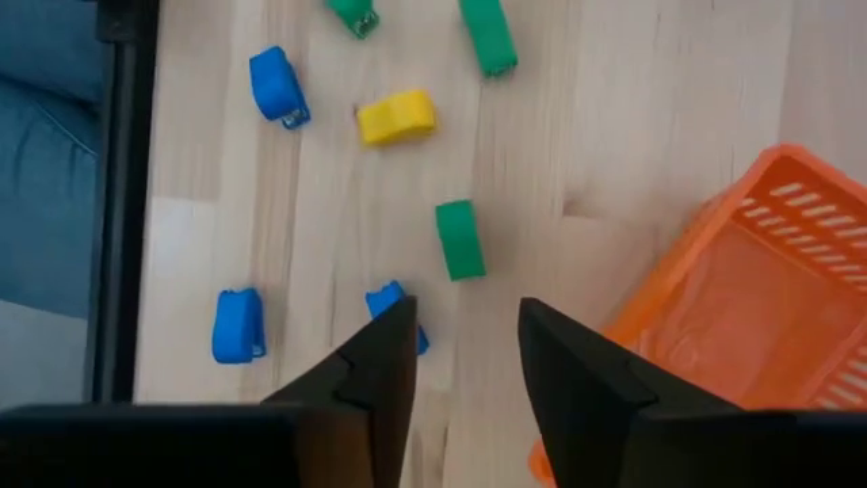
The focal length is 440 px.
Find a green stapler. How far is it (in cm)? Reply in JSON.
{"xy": [461, 240], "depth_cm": 20.4}
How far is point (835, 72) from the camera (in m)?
0.197
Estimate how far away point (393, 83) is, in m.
0.228
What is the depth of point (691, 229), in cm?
19.5
